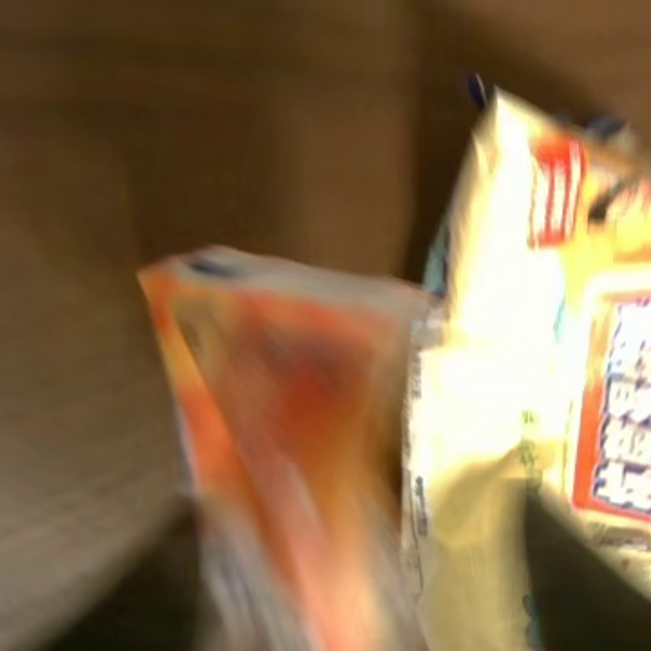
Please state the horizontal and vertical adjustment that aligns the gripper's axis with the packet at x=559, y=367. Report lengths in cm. 7.2 right, then 2.7 down
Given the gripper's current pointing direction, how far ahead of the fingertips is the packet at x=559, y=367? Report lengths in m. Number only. 0.105
